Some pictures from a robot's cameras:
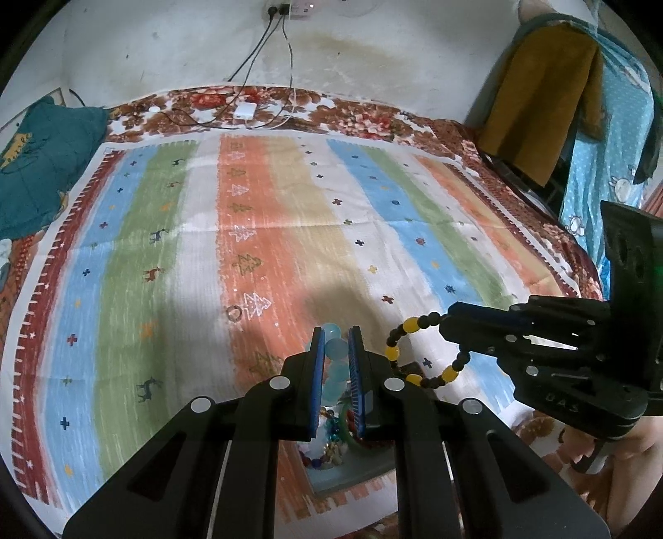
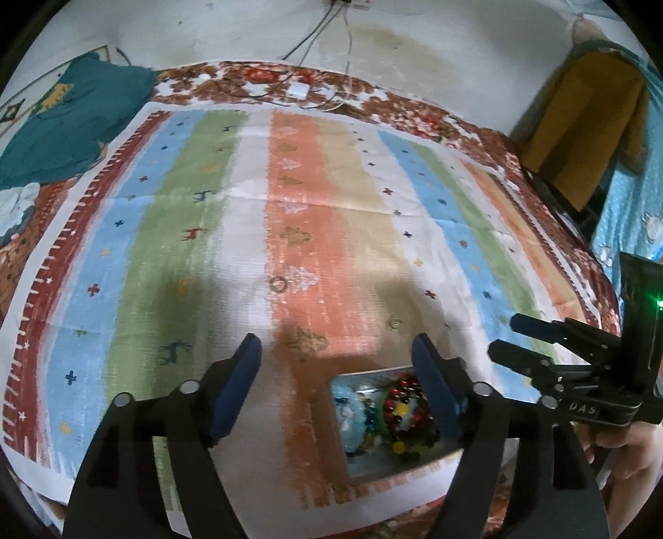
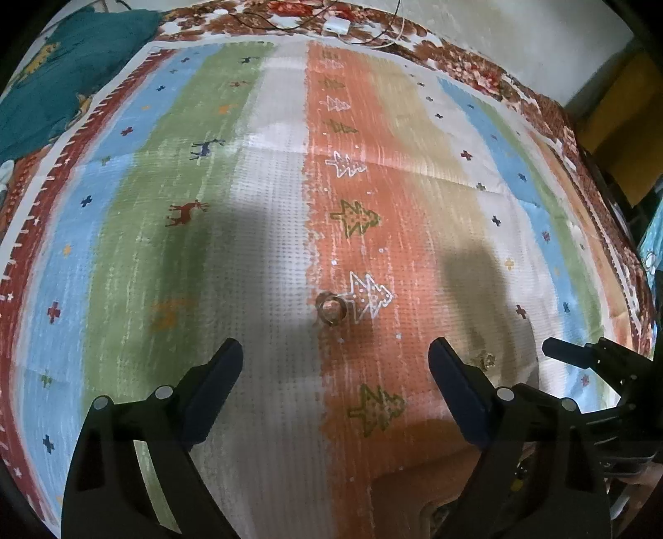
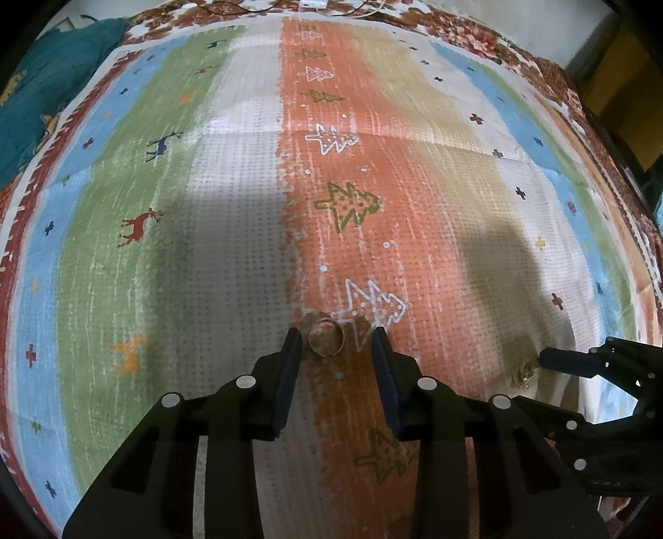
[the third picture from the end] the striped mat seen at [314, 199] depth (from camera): 406 mm
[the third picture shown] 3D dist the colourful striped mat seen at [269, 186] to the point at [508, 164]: 414 mm
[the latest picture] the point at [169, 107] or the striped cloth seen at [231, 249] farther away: The point at [169, 107]
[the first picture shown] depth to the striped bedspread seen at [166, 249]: 319 mm
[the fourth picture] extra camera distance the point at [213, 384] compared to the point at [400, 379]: 29 mm
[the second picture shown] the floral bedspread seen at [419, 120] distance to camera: 833 mm
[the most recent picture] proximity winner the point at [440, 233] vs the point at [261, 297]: The point at [261, 297]
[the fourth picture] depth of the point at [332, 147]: 177 mm
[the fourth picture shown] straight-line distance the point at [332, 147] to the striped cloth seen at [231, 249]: 108 mm
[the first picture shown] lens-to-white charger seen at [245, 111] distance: 709 mm
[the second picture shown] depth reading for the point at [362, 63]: 766 mm
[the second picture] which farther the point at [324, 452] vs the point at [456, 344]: The point at [456, 344]
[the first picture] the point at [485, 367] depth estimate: 320 mm
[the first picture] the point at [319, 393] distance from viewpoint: 80 mm
